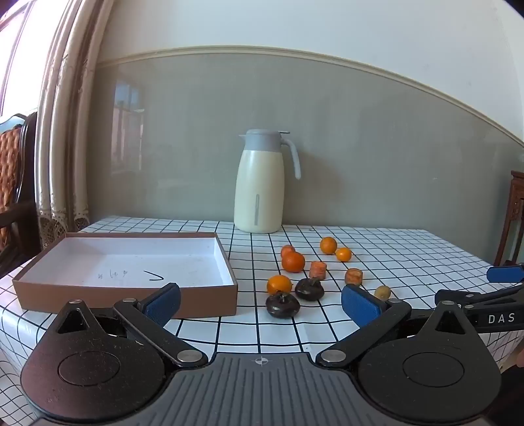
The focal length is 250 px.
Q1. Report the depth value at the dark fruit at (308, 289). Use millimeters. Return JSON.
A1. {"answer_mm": 354}

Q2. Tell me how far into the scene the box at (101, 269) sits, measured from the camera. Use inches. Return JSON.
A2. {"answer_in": 14}

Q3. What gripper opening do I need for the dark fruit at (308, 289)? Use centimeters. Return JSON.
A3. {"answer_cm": 4}

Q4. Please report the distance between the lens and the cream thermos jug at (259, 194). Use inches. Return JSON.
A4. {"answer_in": 25}

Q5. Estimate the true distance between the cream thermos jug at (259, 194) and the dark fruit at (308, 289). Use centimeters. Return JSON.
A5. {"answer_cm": 33}

